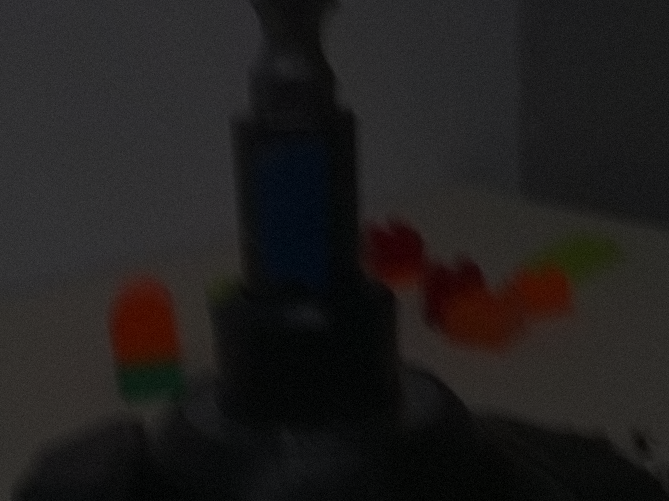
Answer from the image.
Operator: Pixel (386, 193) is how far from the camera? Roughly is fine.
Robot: Seen from the camera, pixel (386, 193) lies at a depth of 81 cm.
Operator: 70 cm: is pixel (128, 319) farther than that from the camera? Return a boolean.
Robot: false
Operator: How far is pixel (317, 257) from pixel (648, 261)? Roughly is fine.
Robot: The distance separating pixel (317, 257) and pixel (648, 261) is roughly 56 cm.
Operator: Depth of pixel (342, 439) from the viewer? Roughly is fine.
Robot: The distance between the lens and pixel (342, 439) is 8 cm.
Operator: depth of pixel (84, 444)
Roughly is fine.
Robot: The estimated depth of pixel (84, 444) from the camera is 9 cm.
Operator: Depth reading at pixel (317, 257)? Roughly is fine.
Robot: Pixel (317, 257) has a depth from the camera of 8 cm.
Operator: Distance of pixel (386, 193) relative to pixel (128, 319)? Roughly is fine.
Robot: Straight-line distance, pixel (128, 319) to pixel (386, 193): 38 cm.
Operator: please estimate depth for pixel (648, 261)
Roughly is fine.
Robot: The depth at pixel (648, 261) is 61 cm.
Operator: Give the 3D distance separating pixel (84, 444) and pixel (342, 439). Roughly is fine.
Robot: The estimated distance from pixel (342, 439) to pixel (84, 444) is 2 cm.
